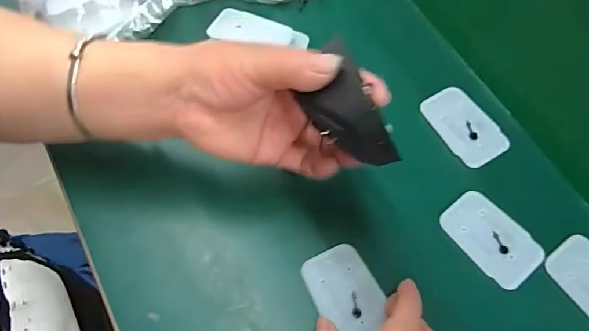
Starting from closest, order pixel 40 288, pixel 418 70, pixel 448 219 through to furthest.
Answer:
pixel 40 288 → pixel 448 219 → pixel 418 70

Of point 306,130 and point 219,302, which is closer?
point 306,130

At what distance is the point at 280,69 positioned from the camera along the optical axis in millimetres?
223

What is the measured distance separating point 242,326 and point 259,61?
181 mm

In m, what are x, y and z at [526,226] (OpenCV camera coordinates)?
(0.173, 0.046, 0.346)

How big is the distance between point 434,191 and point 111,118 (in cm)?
24.0

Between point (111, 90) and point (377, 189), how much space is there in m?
0.207

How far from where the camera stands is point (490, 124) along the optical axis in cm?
37.8

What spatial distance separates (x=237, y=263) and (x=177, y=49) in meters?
0.157

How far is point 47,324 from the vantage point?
0.241 meters

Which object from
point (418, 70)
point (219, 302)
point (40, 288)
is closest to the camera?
point (40, 288)

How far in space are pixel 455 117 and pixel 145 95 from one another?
0.249 m

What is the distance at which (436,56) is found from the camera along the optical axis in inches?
15.91

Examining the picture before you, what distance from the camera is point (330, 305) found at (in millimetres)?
312

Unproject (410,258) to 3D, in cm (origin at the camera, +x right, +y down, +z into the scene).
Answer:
(8.7, 7.1, 34.5)

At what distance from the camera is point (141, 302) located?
0.307 m

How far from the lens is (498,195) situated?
354 mm

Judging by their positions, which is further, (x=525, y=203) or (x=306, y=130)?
(x=525, y=203)

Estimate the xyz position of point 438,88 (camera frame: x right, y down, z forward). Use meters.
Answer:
(0.122, -0.065, 0.395)

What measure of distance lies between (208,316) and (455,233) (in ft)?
0.623

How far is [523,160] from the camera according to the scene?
36.8 cm

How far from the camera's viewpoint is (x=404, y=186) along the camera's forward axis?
0.357m
